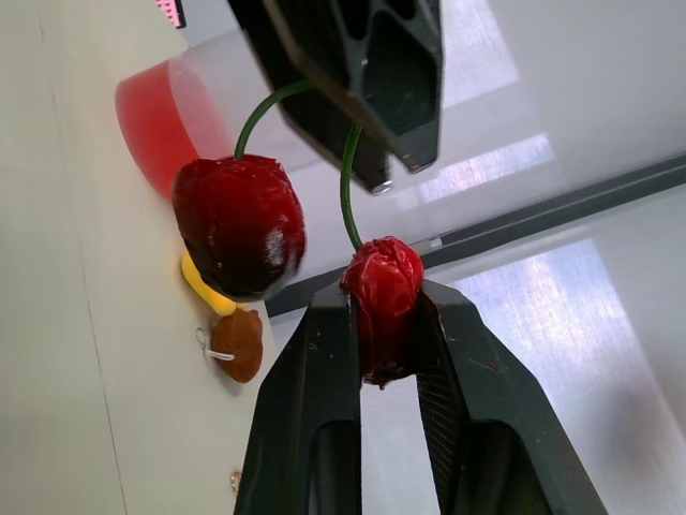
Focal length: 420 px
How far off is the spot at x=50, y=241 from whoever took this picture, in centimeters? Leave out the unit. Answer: 28.7
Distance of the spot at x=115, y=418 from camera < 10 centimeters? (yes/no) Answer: no
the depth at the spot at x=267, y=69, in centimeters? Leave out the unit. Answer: 9.3
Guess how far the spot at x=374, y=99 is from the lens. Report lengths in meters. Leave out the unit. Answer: 0.075
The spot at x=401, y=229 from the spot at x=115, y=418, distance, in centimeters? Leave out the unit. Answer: 61.3
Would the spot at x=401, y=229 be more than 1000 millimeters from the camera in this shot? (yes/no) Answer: no
